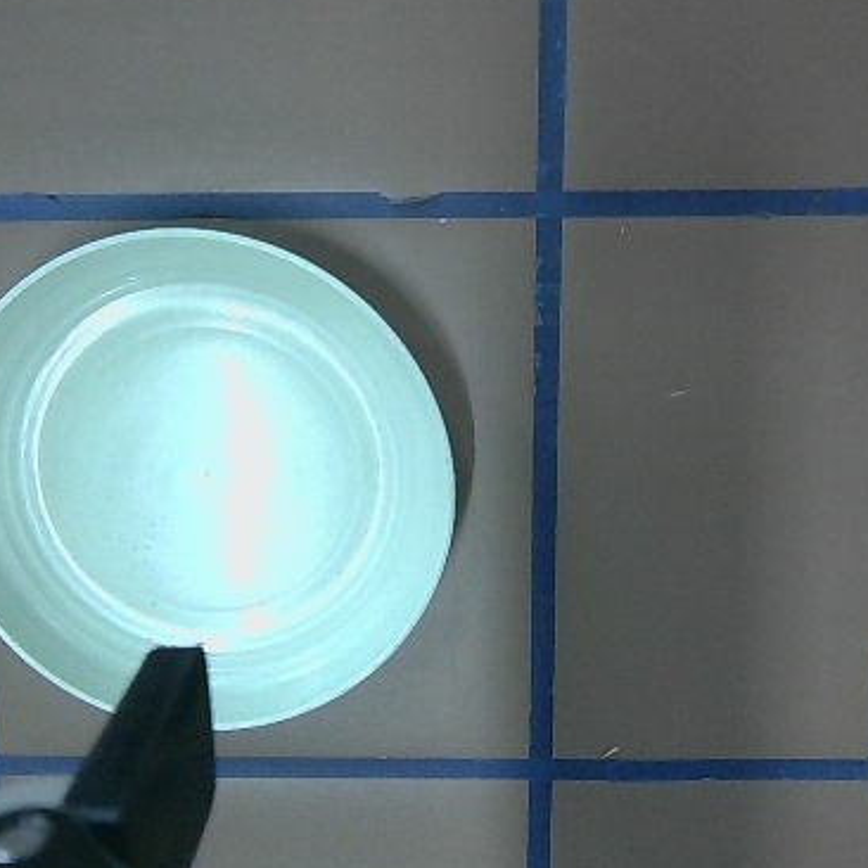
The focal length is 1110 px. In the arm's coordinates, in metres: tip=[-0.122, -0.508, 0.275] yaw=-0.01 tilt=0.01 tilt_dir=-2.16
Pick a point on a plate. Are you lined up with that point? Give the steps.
Plate: at (193, 447)
Spot straight below the gripper: (511, 347)
Offset right in the image: about -0.125 m
Offset up in the image: about -0.037 m
Image right, in the arm's axes = (cos(yaw), sin(yaw)) = (cos(-0.01), sin(-0.01)) = (1.000, -0.010)
Image up, in the arm's axes = (-sin(yaw), cos(yaw)) = (0.010, 1.000)
Move = offset right * image right + offset up * image up = -0.125 * (1.000, -0.010) + (-0.037) * (0.010, 1.000) = (-0.125, -0.036) m
New position = tip + move = (-0.122, -0.508) + (-0.125, -0.036) = (-0.247, -0.544) m
Length of the move = sqrt((-0.125)^2 + (-0.036)^2) = 0.130 m
Lined up (within 0.02 m)? 0.130 >= 0.02, so no
